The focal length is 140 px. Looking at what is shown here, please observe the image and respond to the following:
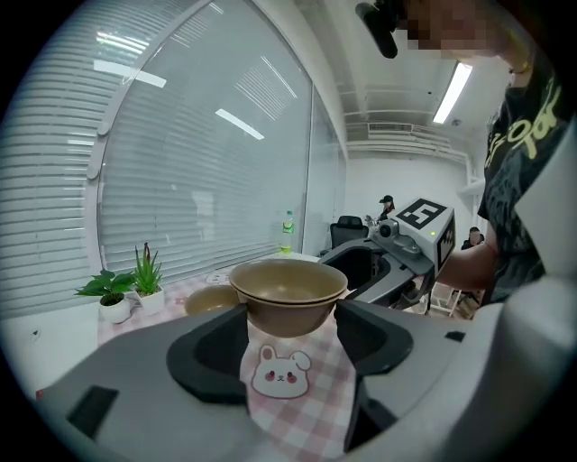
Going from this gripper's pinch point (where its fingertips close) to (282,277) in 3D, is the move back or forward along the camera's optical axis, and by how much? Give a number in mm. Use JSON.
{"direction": "forward", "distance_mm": 27}

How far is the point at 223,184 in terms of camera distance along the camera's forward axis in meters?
0.453

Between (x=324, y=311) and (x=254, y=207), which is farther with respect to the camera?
(x=254, y=207)

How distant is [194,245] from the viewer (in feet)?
1.279

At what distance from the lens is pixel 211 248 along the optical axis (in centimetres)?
44.7

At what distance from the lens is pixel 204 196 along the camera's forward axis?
398 mm

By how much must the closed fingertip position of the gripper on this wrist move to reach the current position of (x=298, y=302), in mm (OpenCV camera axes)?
(-2, -10, -31)

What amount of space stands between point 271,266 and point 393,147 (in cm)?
347.9

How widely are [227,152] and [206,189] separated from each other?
16.4 cm

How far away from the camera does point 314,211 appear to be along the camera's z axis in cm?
124.9

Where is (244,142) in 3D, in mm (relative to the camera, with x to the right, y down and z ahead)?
(-189, -378, 492)

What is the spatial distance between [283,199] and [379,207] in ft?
9.166

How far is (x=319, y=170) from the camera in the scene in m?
1.257

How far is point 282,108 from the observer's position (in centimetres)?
64.9

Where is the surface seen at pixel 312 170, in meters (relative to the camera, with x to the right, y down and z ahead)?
(0.192, -0.535, 1.098)

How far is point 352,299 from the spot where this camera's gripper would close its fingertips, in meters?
0.057

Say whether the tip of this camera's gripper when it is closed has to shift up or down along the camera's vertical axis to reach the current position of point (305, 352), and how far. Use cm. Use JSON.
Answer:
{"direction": "down", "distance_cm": 13.8}

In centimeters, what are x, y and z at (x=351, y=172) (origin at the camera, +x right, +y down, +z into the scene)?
(145.6, -141.8, 292.6)

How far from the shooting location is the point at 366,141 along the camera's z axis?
2332 mm

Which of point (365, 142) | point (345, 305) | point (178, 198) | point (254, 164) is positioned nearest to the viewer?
point (345, 305)

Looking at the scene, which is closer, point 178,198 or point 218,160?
point 178,198

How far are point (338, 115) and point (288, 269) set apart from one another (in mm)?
2741

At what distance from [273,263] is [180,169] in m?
0.415

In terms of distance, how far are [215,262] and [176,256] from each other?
147 millimetres

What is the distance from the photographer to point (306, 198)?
1.052 meters

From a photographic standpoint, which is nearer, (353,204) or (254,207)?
(254,207)

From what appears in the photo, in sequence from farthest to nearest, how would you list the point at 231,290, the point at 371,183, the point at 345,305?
the point at 371,183, the point at 231,290, the point at 345,305
